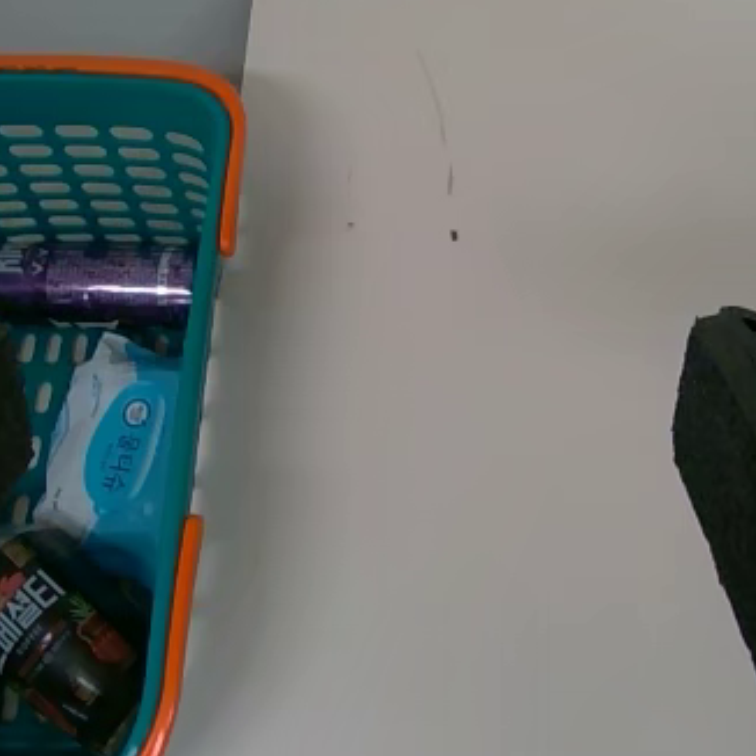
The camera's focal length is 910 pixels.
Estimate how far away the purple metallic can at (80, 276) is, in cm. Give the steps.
Actual span: about 4.7 cm
Edges: (79, 321), (81, 249)
Apparent span = sqrt((81 - 79)^2 + (321 - 249)^2) = 72 px
Distance from the camera = focal length * actual span / apparent span = 910 * 4.7 / 72 = 59.4 cm
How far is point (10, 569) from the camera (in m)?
0.480
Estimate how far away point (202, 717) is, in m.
0.391
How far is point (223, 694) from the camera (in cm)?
39.5
